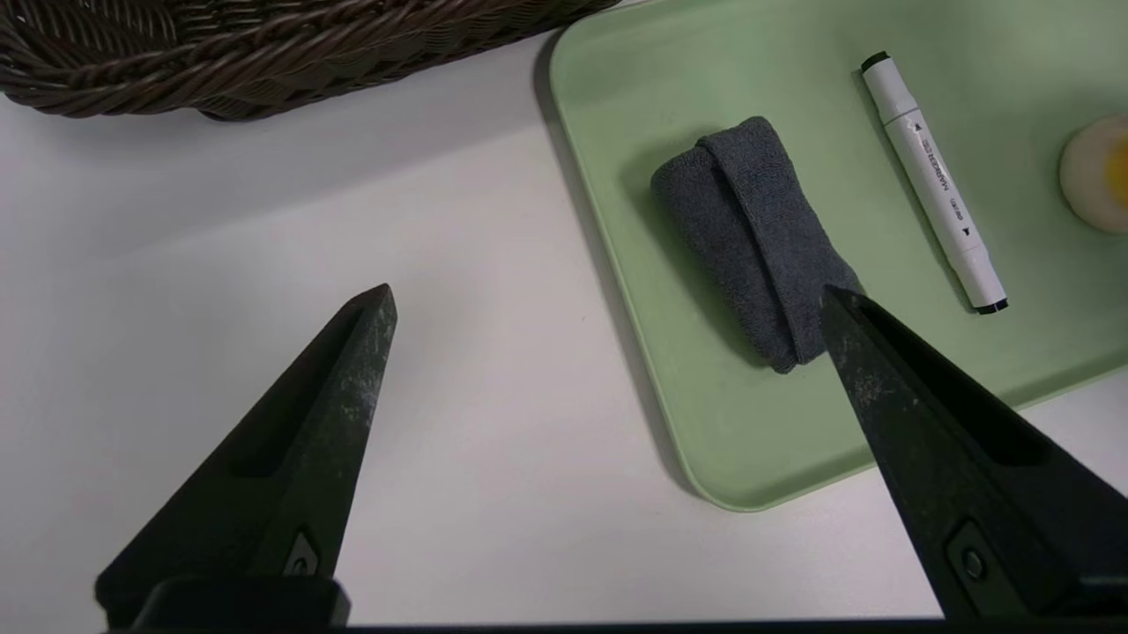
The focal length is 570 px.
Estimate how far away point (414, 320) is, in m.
0.29
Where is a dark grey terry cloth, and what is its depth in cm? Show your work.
Pixel: (726, 186)
Endpoints: (713, 277), (813, 212)
Span in the image = √((813 − 713)² + (277 − 212)²) = 119 px
Physical span ≈ 5.7 cm
Depth = focal length × physical span / span in the image = 570 × 5.7 / 119 = 27.3 cm
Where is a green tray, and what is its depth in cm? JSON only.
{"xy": [671, 67], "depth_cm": 31.2}
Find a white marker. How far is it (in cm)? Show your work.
Pixel: (902, 120)
Endpoints: (872, 56), (994, 311)
Span in the image = √((994 − 872)² + (311 − 56)²) = 283 px
Physical span ≈ 15.2 cm
Depth = focal length × physical span / span in the image = 570 × 15.2 / 283 = 30.6 cm
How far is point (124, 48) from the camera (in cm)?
23.9
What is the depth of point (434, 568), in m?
0.28
